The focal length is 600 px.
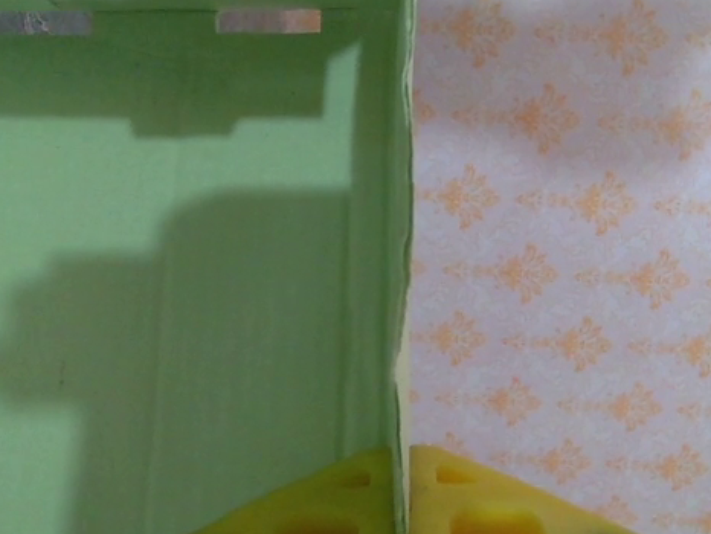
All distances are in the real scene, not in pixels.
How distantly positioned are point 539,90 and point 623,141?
86mm

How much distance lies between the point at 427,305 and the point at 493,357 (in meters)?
0.086

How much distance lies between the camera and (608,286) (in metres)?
0.545

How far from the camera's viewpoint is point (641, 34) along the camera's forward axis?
46.1 centimetres

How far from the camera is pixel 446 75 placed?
0.491 m

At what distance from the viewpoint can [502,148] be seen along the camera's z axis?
50.8 cm

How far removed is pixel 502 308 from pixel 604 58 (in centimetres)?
24.1

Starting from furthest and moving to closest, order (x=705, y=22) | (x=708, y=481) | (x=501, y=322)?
(x=708, y=481) > (x=501, y=322) > (x=705, y=22)

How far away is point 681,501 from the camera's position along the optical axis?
627 millimetres

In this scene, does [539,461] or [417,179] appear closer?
[417,179]

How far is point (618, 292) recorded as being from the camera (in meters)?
0.546

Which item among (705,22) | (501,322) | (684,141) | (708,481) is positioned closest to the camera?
(705,22)

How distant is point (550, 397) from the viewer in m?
0.596

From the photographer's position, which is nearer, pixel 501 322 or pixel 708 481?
pixel 501 322

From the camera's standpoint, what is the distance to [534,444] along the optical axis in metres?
0.619

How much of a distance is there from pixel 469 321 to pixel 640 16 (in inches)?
11.99

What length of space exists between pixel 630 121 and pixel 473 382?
0.948ft

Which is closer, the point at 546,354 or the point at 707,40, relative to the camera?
the point at 707,40

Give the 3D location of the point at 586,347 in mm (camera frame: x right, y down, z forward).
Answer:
(227, 79, 570)

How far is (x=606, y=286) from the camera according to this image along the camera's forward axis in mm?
545

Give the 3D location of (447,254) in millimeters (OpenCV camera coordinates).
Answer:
(86, -12, 550)

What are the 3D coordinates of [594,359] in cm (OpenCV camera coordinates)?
(23.6, 9.1, 57.5)

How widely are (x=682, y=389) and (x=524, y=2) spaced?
0.405 m
